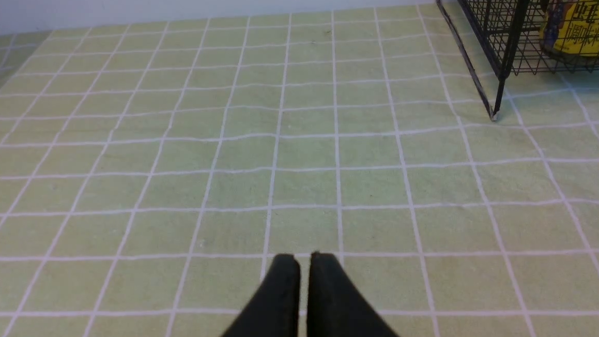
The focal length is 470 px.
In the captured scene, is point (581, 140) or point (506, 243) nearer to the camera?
point (506, 243)

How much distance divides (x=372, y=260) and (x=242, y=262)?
7.8cm

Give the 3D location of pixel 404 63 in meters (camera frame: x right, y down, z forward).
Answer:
(0.100, -0.099, 0.444)

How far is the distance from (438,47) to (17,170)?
38.8cm

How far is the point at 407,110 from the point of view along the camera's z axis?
389 mm

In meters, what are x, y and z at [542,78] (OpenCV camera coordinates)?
(0.209, -0.078, 0.407)

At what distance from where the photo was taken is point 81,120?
41.1cm

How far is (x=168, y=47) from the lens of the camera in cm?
50.3

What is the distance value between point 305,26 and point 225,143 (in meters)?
0.211

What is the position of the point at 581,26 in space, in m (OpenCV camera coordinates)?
(0.209, -0.105, 0.350)

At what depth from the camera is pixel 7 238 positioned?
311 millimetres

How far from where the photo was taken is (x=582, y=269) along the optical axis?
0.264 metres

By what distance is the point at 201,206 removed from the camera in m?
0.322

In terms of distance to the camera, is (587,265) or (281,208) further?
(281,208)

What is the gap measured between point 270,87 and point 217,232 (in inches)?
6.94

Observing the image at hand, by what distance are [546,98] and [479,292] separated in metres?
0.207

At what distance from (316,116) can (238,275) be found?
16.7 cm

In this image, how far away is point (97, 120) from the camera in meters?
0.410

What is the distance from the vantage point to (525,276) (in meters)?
0.263

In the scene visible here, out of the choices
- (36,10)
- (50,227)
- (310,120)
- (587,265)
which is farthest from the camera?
(36,10)

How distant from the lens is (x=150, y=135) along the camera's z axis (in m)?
0.387

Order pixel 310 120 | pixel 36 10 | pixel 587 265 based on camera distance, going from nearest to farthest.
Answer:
1. pixel 587 265
2. pixel 310 120
3. pixel 36 10
